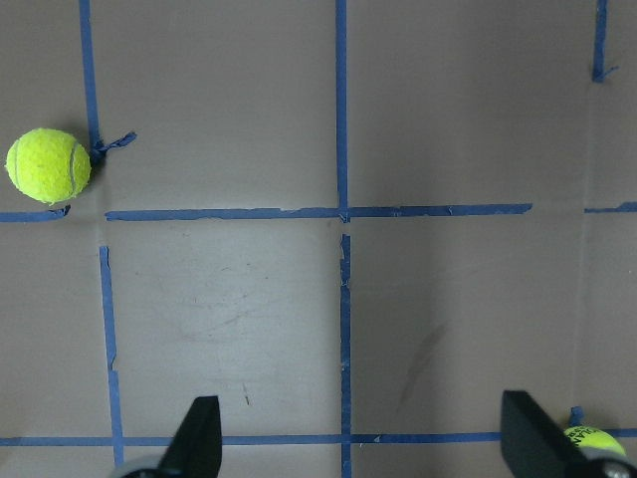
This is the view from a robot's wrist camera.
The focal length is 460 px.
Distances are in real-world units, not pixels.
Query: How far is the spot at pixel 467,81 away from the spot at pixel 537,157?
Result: The actual distance between the spot at pixel 467,81 and the spot at pixel 537,157 is close to 4.0 inches.
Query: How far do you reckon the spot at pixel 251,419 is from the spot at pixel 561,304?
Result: The distance of the spot at pixel 251,419 from the spot at pixel 561,304 is about 13.4 inches.
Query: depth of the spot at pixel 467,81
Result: Measured from the camera, the spot at pixel 467,81 is 17.2 inches away.
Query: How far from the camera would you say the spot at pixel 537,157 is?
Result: The spot at pixel 537,157 has a depth from the camera of 17.6 inches.
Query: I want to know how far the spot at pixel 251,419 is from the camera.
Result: The spot at pixel 251,419 is at a depth of 19.0 inches.
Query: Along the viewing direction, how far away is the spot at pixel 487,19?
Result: The distance from the camera to the spot at pixel 487,19 comes out to 16.9 inches.
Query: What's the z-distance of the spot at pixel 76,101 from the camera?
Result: The distance from the camera to the spot at pixel 76,101 is 17.3 inches.
